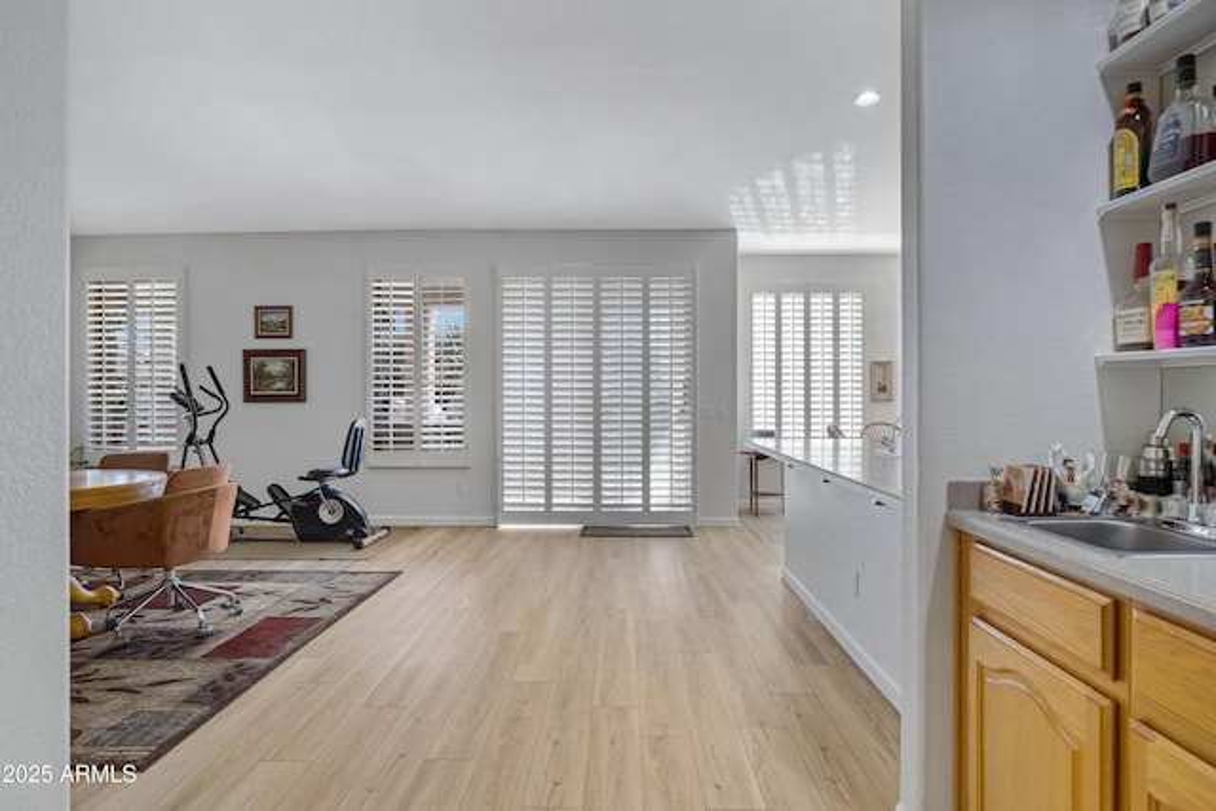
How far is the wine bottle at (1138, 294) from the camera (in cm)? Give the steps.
Endpoints: (1137, 242), (1136, 349)
Actual span ≈ 27.5 cm
Span in pixels = √((1137 - 1136)² + (349 - 242)²) = 107 px
Focal length ≈ 670 px
Distance from the camera = focal length × actual span / span in pixels = 670 × 27.5 / 107 = 172.2 cm
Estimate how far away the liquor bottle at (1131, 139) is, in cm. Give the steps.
Endpoints: (1134, 82), (1126, 194)
Actual span ≈ 28.3 cm
Span in pixels = √((1134 - 1126)² + (194 - 82)²) = 112 px
Distance from the camera = focal length × actual span / span in pixels = 670 × 28.3 / 112 = 169.3 cm
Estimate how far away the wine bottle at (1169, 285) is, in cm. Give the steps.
Endpoints: (1167, 203), (1167, 350)
Actual span ≈ 35.5 cm
Span in pixels = 350 - 203 = 147 px
Distance from the camera = focal length × actual span / span in pixels = 670 × 35.5 / 147 = 161.8 cm
